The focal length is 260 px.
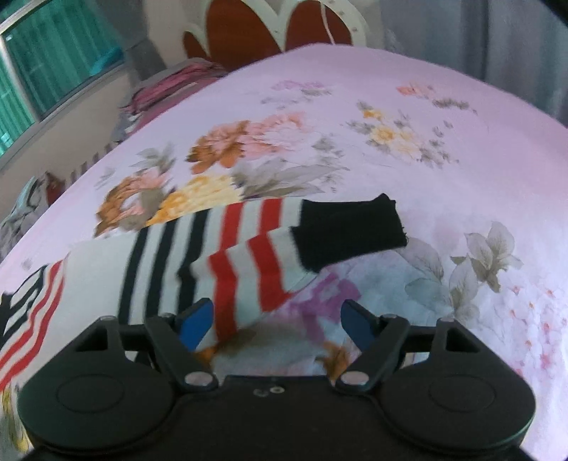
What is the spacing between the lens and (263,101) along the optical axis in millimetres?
402

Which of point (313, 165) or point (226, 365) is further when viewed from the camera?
point (313, 165)

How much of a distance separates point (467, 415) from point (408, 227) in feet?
0.61

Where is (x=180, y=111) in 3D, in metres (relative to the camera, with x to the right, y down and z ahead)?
(-0.204, -0.272, 0.479)

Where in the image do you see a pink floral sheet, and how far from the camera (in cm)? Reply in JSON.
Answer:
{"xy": [391, 135], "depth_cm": 27.9}

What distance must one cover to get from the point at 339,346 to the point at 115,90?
1.92m

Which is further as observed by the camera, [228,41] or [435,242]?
[228,41]

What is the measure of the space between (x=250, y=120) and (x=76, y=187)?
390 millimetres

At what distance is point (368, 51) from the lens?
506mm

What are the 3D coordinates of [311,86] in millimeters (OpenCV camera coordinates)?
(58, -272, 405)

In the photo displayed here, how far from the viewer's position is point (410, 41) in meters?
0.47

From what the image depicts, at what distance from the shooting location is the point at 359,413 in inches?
1.78

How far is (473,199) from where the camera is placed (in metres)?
0.20

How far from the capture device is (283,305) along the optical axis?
18.4cm

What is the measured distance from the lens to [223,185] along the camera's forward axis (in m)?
0.29

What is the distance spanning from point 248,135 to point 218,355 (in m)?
0.28

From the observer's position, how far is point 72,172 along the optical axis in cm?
130.1

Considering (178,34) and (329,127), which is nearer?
(329,127)
